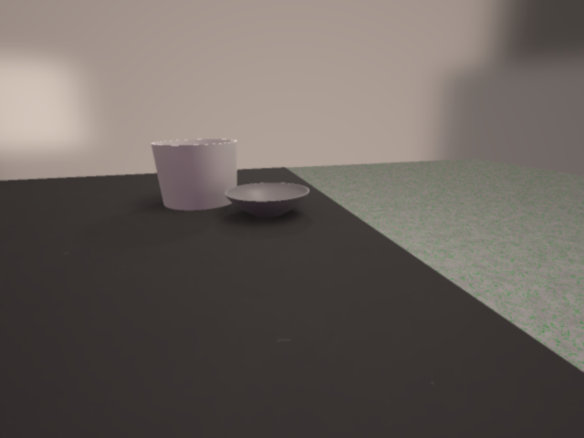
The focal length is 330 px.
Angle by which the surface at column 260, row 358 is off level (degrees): 0
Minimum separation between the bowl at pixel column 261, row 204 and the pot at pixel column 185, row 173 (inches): 0.8
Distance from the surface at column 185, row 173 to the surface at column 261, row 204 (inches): 5.4
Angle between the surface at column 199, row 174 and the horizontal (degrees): 86
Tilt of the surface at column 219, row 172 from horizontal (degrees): 86
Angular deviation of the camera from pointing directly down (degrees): 73
